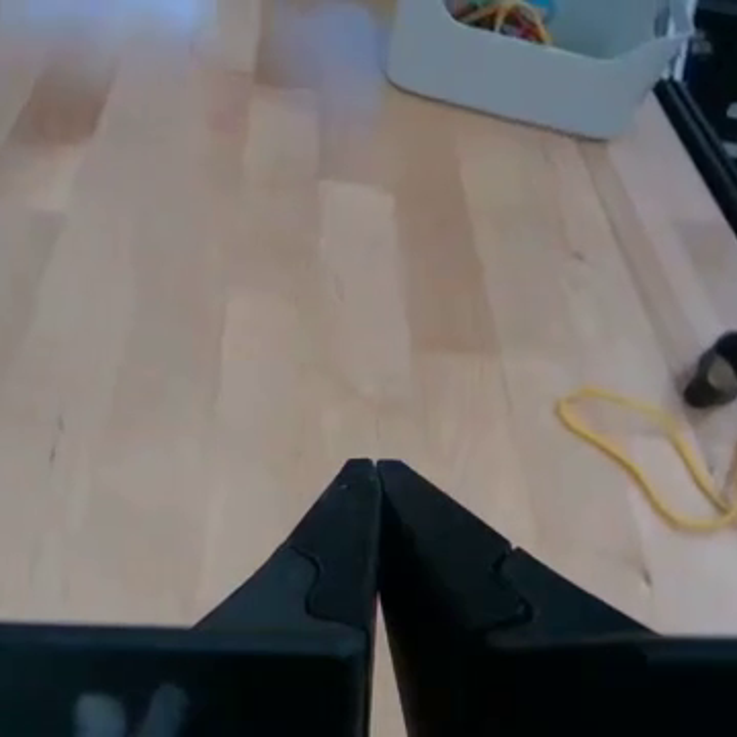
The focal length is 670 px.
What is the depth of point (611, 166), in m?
0.47
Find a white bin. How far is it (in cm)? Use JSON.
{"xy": [570, 84], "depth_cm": 44.9}
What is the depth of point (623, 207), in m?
0.44
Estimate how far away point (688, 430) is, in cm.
32.9
